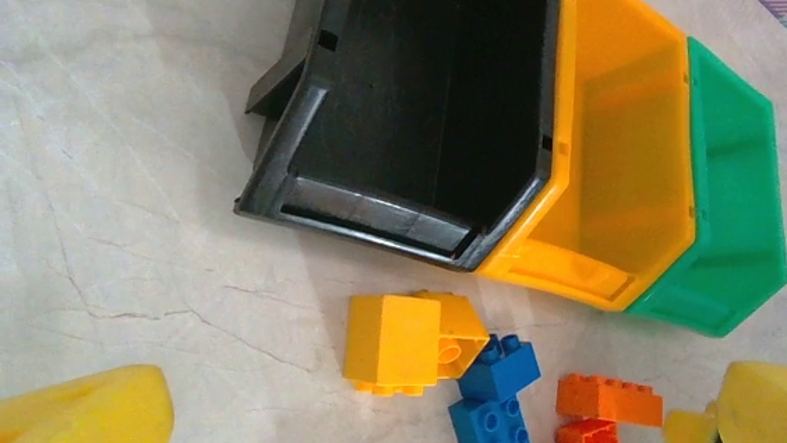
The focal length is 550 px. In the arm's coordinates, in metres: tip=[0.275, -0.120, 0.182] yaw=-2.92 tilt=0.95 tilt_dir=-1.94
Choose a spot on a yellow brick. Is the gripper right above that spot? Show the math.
Yellow brick: pixel (396, 341)
Going straight down, the gripper lands at: (184, 366)
Error right in the picture ≈ 0.078 m
Error up in the picture ≈ 0.009 m
Picture right, in the arm's axes = (cos(yaw), sin(yaw)) = (cos(-2.92), sin(-2.92)) = (-0.976, -0.220)
Picture up, in the arm's axes = (-sin(yaw), cos(yaw)) = (0.220, -0.976)
Move = error right × picture right + error up × picture up = 0.078 × (-0.976, -0.220) + 0.009 × (0.220, -0.976) = (-0.074, -0.026) m
Target = tip + move = (0.275, -0.120) + (-0.074, -0.026) = (0.201, -0.146) m
Distance to move = √((-0.074)² + (-0.026)²) = 0.078 m
Lined up (within 0.02 m)? 0.078 ≥ 0.02, so no
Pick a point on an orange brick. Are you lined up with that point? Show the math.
Orange brick: pixel (610, 398)
Going straight down, the gripper lands at: (184, 366)
Error right in the picture ≈ 0.228 m
Error up in the picture ≈ -0.023 m
Picture right, in the arm's axes = (cos(yaw), sin(yaw)) = (cos(-2.92), sin(-2.92)) = (-0.976, -0.220)
Picture up, in the arm's axes = (-sin(yaw), cos(yaw)) = (0.220, -0.976)
Move = error right × picture right + error up × picture up = 0.228 × (-0.976, -0.220) + (-0.023) × (0.220, -0.976) = (-0.228, -0.028) m
Target = tip + move = (0.275, -0.120) + (-0.228, -0.028) = (0.047, -0.148) m
Distance to move = √((-0.228)² + (-0.028)²) = 0.230 m
Lined up (within 0.02 m)? 0.230 ≥ 0.02, so no
